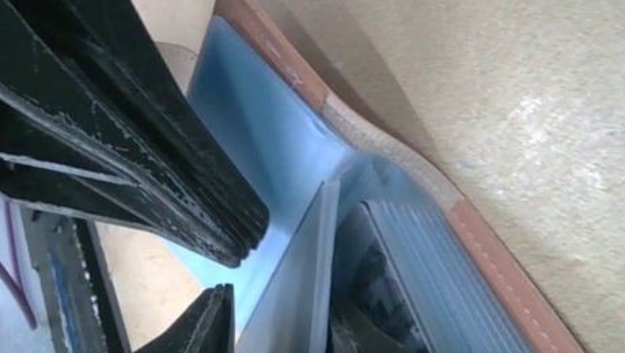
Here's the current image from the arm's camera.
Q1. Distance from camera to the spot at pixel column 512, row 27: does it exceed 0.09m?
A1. yes

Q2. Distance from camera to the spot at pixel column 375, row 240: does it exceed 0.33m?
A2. no

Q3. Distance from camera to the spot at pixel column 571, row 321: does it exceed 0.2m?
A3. no

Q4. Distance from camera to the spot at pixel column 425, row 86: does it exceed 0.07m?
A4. yes

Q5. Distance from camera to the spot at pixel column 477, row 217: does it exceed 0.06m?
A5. yes

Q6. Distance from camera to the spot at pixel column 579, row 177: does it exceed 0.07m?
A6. yes

